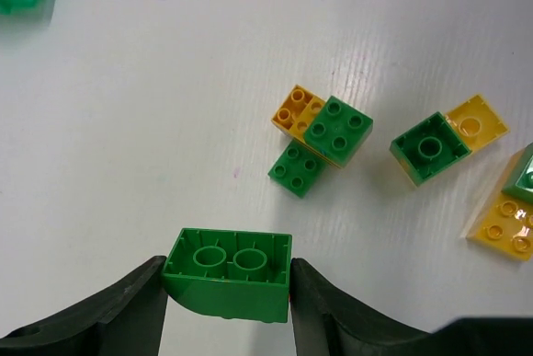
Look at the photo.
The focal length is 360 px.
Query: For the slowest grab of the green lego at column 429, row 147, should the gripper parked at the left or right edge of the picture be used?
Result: Left
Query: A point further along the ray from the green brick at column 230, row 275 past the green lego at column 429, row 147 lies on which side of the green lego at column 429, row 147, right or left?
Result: Right
